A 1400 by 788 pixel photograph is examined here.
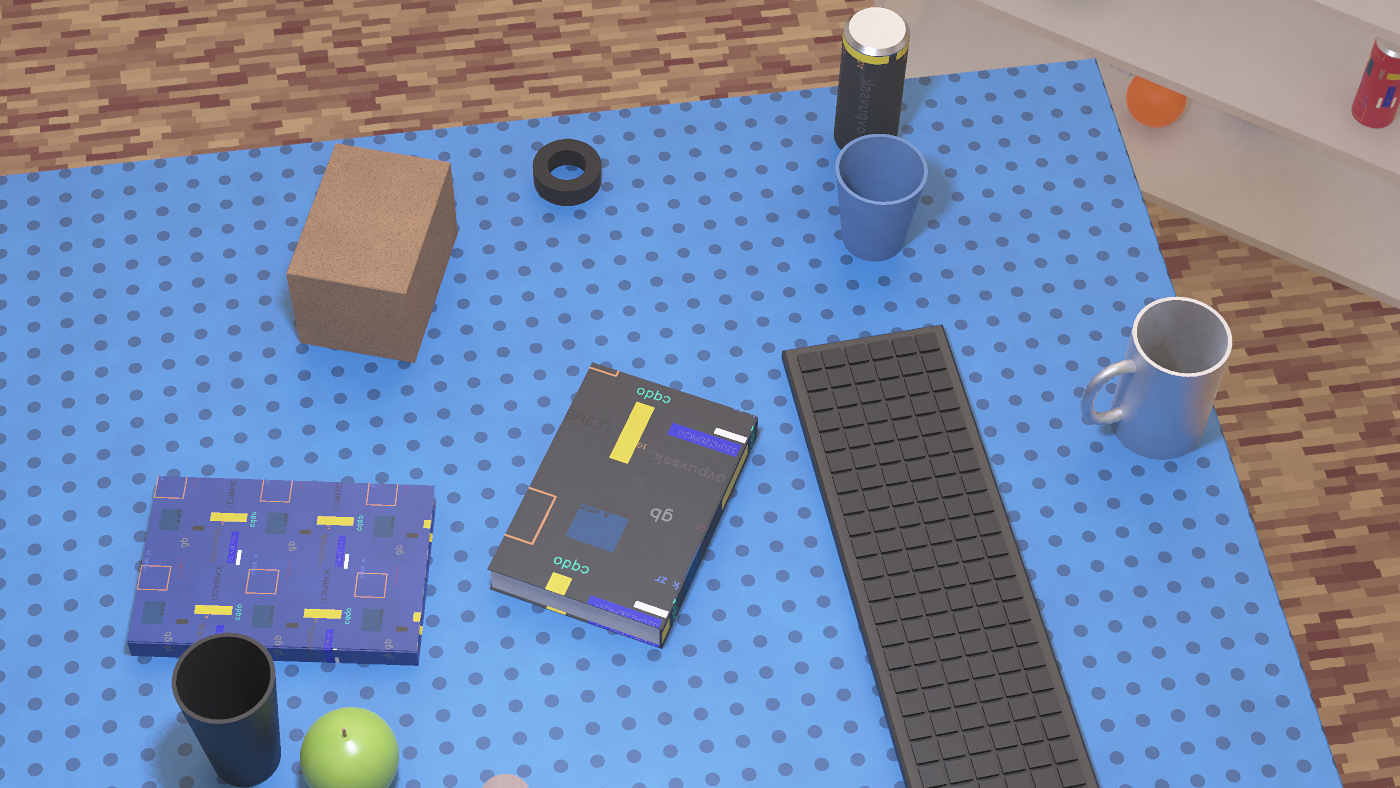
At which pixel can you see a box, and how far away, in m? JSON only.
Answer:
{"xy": [373, 252], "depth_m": 1.849}

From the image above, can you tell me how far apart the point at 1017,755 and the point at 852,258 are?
46.3cm

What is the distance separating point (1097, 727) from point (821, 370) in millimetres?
354

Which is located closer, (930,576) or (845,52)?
(930,576)

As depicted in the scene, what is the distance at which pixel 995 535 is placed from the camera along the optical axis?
5.917 ft

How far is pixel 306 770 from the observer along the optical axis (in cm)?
165.1

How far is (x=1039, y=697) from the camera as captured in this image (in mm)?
1723

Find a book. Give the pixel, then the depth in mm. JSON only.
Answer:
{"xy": [286, 568], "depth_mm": 1769}

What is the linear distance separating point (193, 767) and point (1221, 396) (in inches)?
66.70

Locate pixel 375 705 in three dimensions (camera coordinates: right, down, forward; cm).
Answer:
(-23.0, 22.1, 172.9)

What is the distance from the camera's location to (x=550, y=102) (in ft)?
10.826

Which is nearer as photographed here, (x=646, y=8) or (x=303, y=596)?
(x=303, y=596)

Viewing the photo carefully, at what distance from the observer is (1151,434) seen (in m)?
1.837

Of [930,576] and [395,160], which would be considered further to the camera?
[395,160]

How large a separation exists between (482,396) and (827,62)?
1574 millimetres

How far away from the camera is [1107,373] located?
1794 mm

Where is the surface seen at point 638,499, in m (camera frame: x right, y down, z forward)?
(-0.045, 0.078, 1.798)

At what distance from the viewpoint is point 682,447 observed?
1.826m

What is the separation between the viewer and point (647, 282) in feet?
6.401
